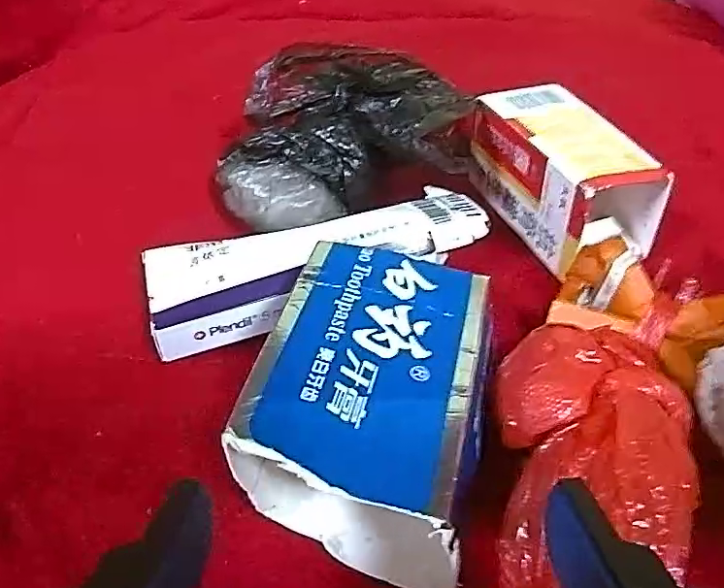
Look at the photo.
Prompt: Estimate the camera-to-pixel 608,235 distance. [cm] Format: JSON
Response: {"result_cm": 21.2}

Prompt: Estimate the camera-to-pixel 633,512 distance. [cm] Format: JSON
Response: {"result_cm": 11.0}

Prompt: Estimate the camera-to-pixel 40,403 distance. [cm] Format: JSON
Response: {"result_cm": 18.3}

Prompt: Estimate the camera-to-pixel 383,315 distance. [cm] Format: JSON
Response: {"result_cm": 16.4}

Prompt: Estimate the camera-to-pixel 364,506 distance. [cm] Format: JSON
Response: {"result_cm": 12.4}

